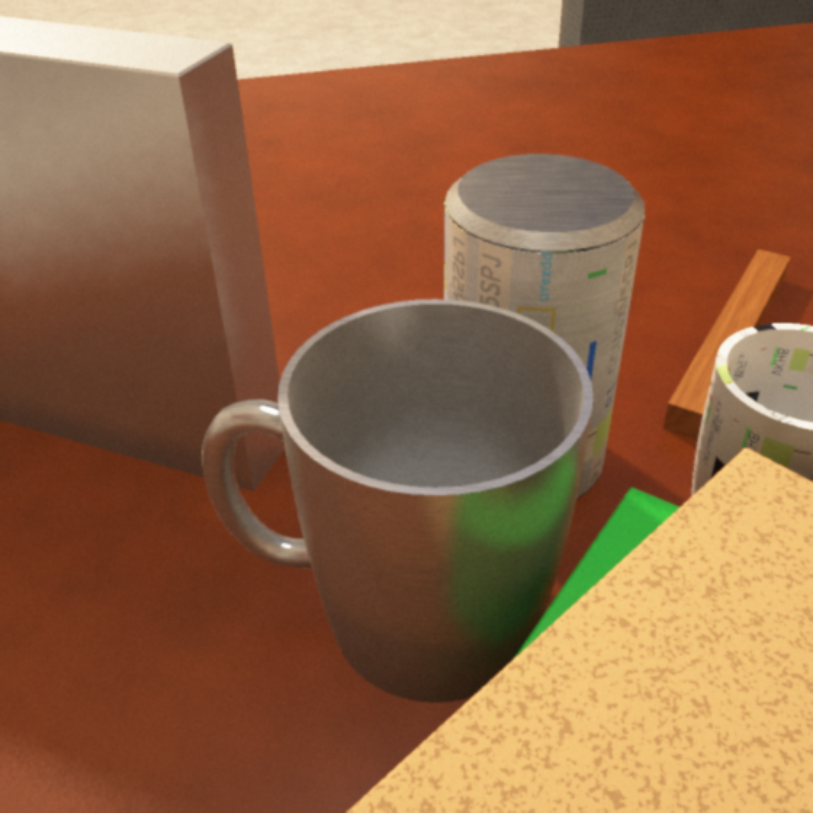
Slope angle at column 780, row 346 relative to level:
90°
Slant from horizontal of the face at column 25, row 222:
90°
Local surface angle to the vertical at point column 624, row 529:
90°
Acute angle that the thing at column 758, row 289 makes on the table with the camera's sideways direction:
59°
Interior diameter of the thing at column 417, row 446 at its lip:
8.2 cm
